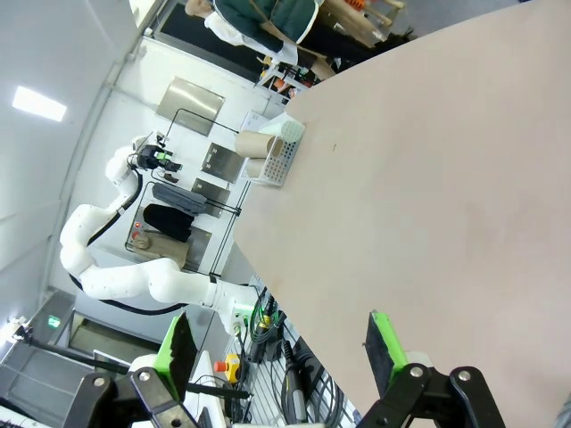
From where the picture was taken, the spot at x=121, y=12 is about 2577 mm away.
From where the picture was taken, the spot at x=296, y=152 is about 890 mm away.
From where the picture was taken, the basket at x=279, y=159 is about 853 mm away.
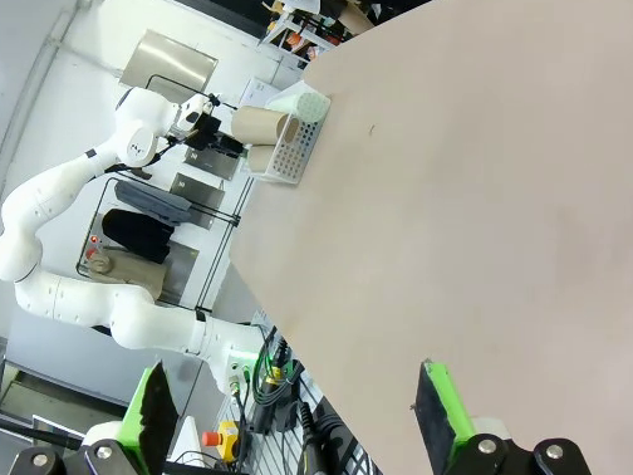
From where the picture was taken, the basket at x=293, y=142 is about 847 mm away.
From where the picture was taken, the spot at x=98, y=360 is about 3970 mm away.
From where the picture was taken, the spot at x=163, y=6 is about 3724 mm away.
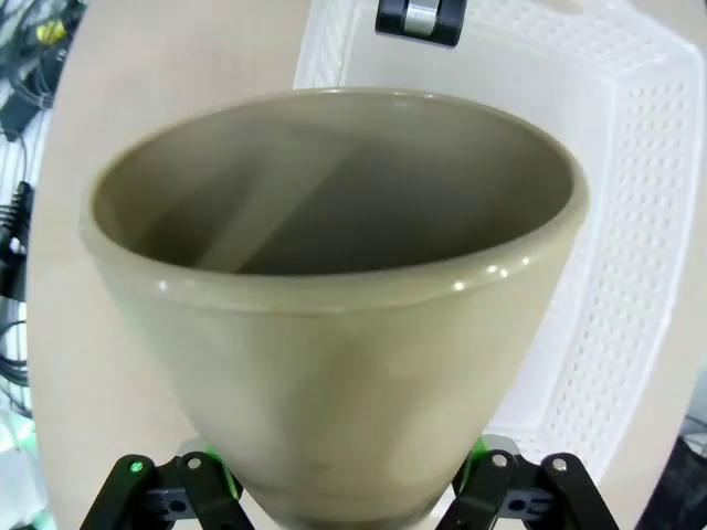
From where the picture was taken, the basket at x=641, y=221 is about 196 mm away.
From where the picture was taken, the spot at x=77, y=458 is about 262 mm away.
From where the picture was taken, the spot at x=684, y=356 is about 264 mm away.
